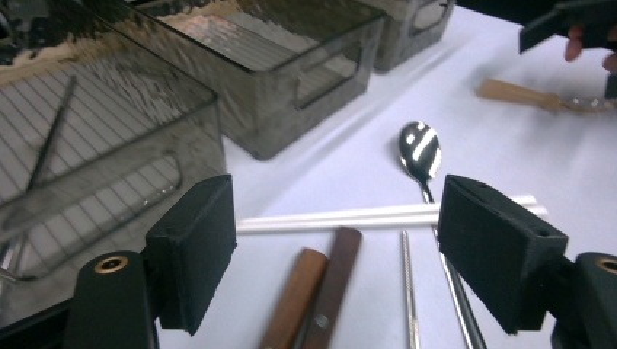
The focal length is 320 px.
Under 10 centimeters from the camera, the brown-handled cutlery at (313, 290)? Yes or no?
No

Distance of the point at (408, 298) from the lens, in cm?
Roughly 18.3 centimeters.

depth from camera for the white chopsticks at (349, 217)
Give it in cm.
That's 21.7 centimeters.

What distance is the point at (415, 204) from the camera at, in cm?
That's 23.0 centimeters.

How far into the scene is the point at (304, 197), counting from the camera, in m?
0.228 meters, roughly.

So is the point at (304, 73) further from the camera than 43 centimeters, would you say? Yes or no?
No

